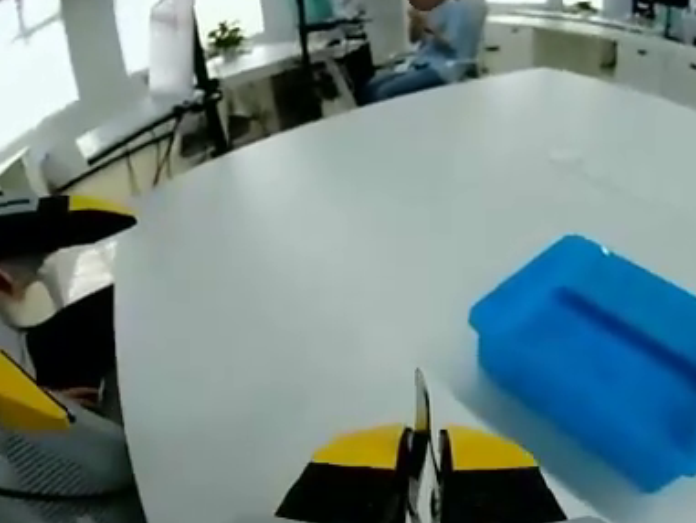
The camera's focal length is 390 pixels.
the container at pixel (609, 355) vs the surface at (139, 63) nearer camera: The container at pixel (609, 355).
the surface at (158, 139) distance to camera: 141.6 inches.
farther one between the surface at (534, 92) and the surface at (505, 225): The surface at (534, 92).
deeper of the surface at (664, 501) and the surface at (525, 64): The surface at (525, 64).
the surface at (678, 224) depth estimate: 12.2 inches.
